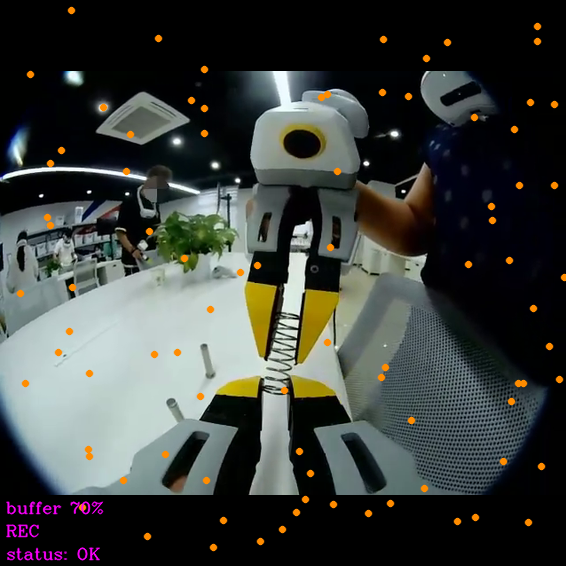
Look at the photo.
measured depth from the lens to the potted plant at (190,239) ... 70 cm
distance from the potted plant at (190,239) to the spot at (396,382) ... 80 cm
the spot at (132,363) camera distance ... 24 cm
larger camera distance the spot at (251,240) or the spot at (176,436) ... the spot at (251,240)
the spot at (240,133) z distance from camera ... 244 cm
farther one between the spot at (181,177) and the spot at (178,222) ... the spot at (181,177)
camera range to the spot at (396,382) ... 18 cm
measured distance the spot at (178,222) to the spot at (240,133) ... 293 cm
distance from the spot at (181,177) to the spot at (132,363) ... 506 cm
